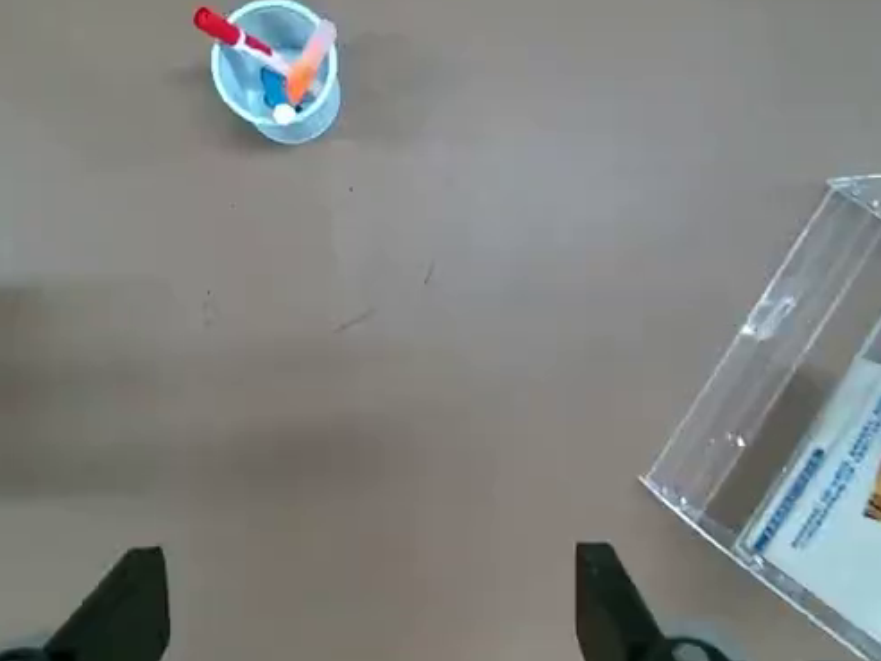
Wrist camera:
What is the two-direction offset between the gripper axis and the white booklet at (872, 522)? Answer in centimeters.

You'd move 31.4 cm right and 12.5 cm down.

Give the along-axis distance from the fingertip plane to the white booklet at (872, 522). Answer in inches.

Something like 11.6 in.

